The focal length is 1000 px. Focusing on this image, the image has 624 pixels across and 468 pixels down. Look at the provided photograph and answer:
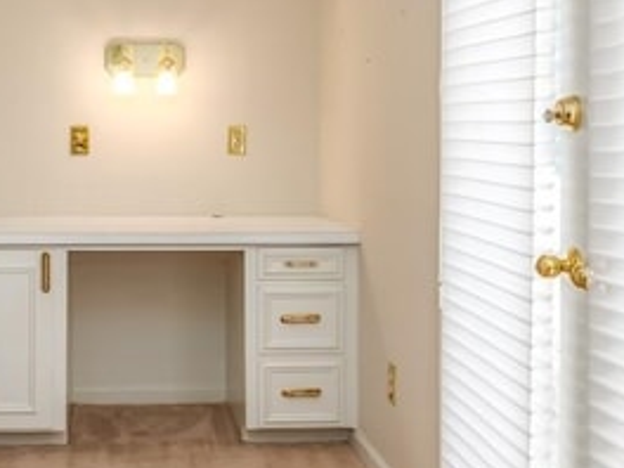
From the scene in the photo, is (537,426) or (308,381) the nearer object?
(537,426)

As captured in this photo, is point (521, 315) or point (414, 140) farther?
point (414, 140)

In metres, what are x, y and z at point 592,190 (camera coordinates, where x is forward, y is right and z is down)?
(1.89, 0.49, -0.08)

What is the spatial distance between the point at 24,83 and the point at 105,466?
160cm

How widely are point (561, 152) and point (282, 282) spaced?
5.99 ft

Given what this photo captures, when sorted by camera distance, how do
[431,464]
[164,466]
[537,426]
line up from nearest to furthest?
[537,426]
[431,464]
[164,466]

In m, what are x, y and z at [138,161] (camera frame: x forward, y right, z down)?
(4.16, -0.73, -0.30)

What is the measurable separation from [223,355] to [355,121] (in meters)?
1.28

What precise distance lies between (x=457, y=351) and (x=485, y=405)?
228mm

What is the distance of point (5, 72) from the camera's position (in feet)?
13.1

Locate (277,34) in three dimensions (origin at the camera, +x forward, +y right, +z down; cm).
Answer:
(422, -14, -85)

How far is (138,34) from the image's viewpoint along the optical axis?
409 centimetres

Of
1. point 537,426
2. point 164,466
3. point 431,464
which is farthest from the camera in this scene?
point 164,466

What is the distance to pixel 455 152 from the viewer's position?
2.56m

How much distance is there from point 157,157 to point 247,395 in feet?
3.58

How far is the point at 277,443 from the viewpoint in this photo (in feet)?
12.5

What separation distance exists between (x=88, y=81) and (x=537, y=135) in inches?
97.7

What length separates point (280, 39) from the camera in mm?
4219

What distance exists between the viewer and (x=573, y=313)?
1977 millimetres

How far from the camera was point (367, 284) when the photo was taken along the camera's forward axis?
141 inches

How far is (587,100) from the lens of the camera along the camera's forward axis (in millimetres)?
1891

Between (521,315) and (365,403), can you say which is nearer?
(521,315)

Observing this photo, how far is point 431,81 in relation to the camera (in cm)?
280
